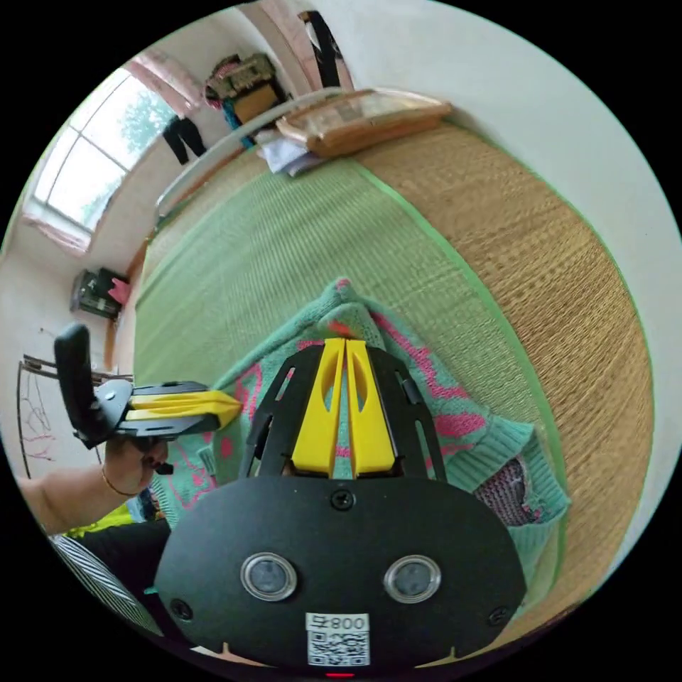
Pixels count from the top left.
(1) Looking at this photo, what's the depth of the surface at (298, 178)? A rough figure will do. Tell me briefly.
Solution: The camera sees the surface at (298, 178) at a depth of 32 cm.
(2) Looking at this photo, what's the depth of the surface at (214, 238)? A rough figure will do. Tell me briefly.
Solution: The camera sees the surface at (214, 238) at a depth of 36 cm.
(3) Looking at this photo, what's the depth of the surface at (248, 344)? A rough figure will do. Tell me briefly.
Solution: The camera sees the surface at (248, 344) at a depth of 26 cm.
(4) Looking at this photo, what's the depth of the surface at (204, 278)? A rough figure will do. Tell me briefly.
Solution: The camera sees the surface at (204, 278) at a depth of 33 cm.
(5) Looking at this photo, what's the depth of the surface at (216, 331)? A rough figure will do. Tell me briefly.
Solution: The camera sees the surface at (216, 331) at a depth of 29 cm.
(6) Looking at this photo, what's the depth of the surface at (364, 243)? A rough figure will do. Tell me briefly.
Solution: The camera sees the surface at (364, 243) at a depth of 24 cm.
(7) If I'm looking through this camera, how far away is the surface at (193, 240)? A rough figure will do. Tell me briefly.
Solution: In this image, the depth of the surface at (193, 240) is roughly 40 cm.
(8) The surface at (214, 238) from the surface at (193, 240), distance? A rough figure will do. Tell me briefly.
Solution: The 3D distance between the surface at (214, 238) and the surface at (193, 240) comes to 12 cm.
